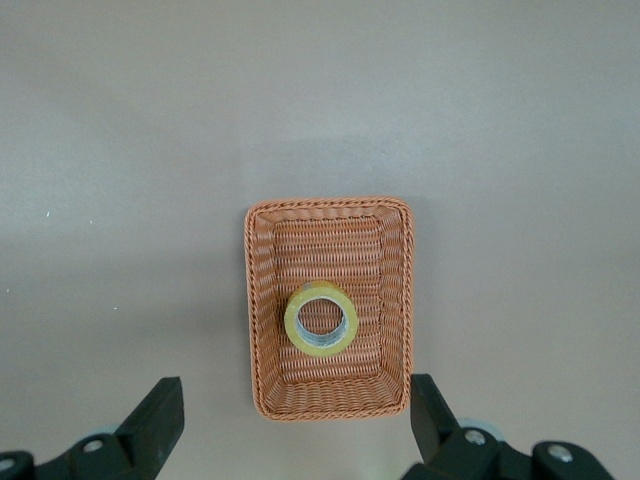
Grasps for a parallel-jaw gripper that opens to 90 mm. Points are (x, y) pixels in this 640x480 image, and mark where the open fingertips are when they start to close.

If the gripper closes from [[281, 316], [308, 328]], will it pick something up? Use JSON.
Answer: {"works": false, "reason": "slips"}

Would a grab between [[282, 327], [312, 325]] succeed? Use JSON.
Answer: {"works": true}

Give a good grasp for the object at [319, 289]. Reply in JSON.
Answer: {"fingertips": [[335, 315], [361, 314]]}

